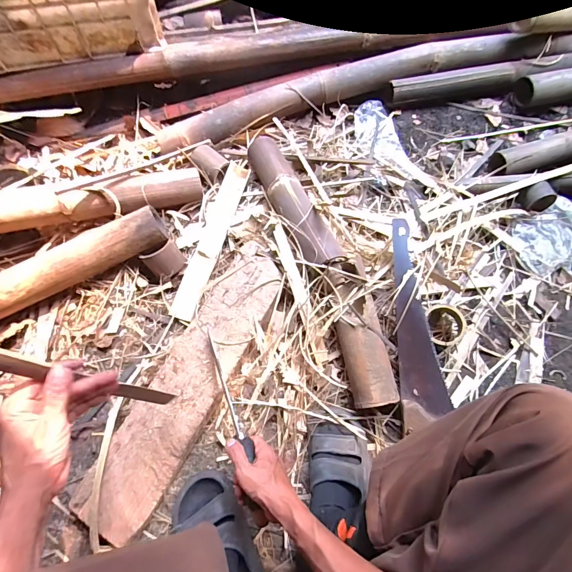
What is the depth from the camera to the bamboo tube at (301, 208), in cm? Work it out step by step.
Edges: (253, 140), (328, 261)
Real size across the view ≈ 31.0 cm
Size in pixels = sqrt((328 - 253)^2 + (261 - 140)^2) = 142 px
Focal length ≈ 350 px
Depth = focal length * real size / size in pixels = 350 * 31.0 / 142 = 76.4 cm
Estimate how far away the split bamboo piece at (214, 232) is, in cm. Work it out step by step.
Edges: (238, 165), (181, 321)
Real size across the view ≈ 36.8 cm
Size in pixels = sqrt((238 - 181)^2 + (321 - 165)^2) = 166 px
Depth = focal length * real size / size in pixels = 350 * 36.8 / 166 = 77.6 cm
